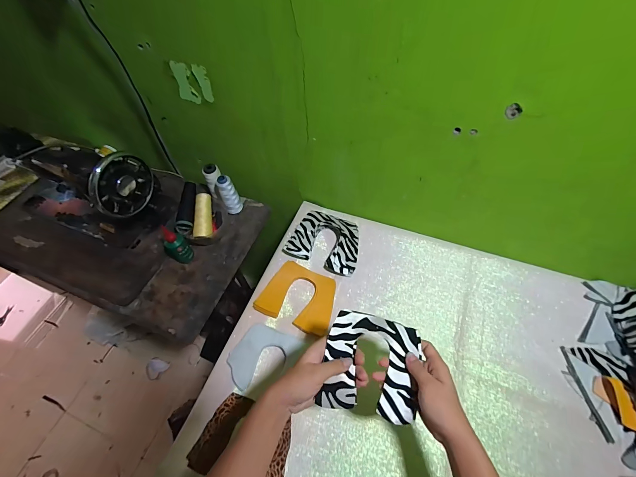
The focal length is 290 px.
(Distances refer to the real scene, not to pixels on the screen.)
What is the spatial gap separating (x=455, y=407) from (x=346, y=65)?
0.499 meters

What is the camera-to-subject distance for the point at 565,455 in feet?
1.563

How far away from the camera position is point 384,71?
1.455ft

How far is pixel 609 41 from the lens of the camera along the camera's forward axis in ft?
1.078

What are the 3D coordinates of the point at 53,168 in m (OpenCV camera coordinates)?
(-0.612, -0.163, 0.675)

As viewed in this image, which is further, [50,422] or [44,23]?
[50,422]

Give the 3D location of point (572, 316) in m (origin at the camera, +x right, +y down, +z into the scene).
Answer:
(0.507, 0.154, 0.590)

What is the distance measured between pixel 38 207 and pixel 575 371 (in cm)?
129.0

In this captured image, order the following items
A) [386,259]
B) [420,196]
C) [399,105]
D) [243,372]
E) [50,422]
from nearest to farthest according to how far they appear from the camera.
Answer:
[399,105] → [243,372] → [420,196] → [386,259] → [50,422]

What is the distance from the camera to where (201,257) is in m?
0.710

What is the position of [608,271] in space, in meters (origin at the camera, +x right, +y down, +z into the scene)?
(0.589, 0.066, 0.600)

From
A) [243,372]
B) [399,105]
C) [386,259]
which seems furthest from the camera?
[386,259]

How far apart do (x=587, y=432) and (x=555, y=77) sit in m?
0.554

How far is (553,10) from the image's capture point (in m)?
0.325

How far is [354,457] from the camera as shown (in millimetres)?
492

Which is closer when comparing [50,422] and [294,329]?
[294,329]

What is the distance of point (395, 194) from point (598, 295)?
459 millimetres

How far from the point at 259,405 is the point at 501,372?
17.69 inches

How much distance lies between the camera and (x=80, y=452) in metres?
1.156

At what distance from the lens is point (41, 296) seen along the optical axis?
5.113 ft

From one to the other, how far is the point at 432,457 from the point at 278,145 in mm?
674

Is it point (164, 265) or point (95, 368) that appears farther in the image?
point (95, 368)

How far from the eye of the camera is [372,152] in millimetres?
568
